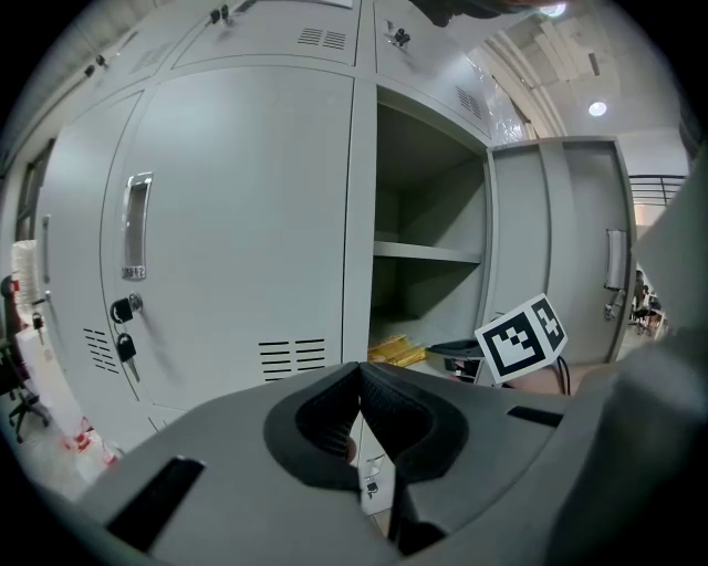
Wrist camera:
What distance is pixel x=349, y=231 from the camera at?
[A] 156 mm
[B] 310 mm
A
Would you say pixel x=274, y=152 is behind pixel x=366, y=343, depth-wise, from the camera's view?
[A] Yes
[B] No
B
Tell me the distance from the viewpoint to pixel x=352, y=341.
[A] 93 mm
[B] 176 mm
B
